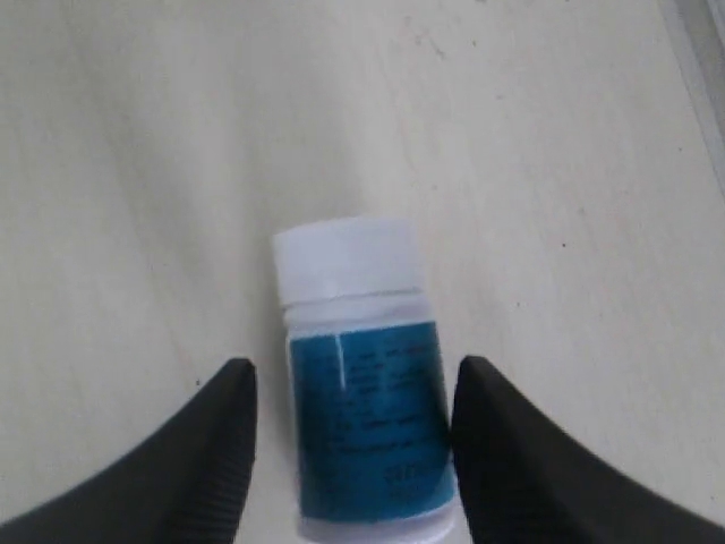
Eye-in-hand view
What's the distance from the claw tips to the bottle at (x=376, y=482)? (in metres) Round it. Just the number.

0.02

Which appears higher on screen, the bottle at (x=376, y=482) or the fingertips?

the fingertips

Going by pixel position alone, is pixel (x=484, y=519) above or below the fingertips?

below

